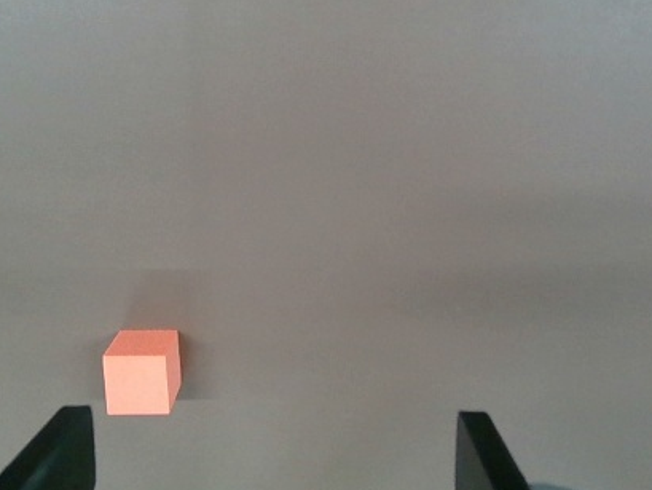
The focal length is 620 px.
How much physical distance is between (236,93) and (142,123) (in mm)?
95

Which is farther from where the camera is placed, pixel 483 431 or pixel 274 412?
pixel 274 412

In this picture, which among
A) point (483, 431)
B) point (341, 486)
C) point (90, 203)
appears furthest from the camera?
point (341, 486)

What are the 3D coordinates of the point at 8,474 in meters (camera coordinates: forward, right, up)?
(0.122, -0.061, -0.044)

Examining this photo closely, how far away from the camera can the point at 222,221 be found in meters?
0.615

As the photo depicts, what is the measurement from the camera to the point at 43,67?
1.844ft

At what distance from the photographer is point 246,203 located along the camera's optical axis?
611 millimetres

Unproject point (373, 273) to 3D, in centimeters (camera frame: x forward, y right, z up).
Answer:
(64.0, 4.9, -2.9)

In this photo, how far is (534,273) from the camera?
2.126 feet

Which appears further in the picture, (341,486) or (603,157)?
(341,486)

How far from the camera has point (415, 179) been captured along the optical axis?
0.611 meters

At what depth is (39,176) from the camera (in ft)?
1.947

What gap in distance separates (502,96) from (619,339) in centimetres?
29.8

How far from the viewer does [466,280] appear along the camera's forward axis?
64.6 cm

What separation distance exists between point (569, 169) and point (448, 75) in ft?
0.517

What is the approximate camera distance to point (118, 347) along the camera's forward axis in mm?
611

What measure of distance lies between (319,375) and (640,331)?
34.9 centimetres

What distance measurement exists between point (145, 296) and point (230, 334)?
95mm

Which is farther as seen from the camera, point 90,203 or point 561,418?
point 561,418

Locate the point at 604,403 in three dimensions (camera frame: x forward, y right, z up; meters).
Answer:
(0.699, 0.310, -0.174)

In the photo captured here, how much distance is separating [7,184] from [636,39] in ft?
2.056

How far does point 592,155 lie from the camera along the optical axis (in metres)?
0.612

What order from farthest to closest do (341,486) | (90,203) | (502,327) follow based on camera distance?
(341,486) → (502,327) → (90,203)
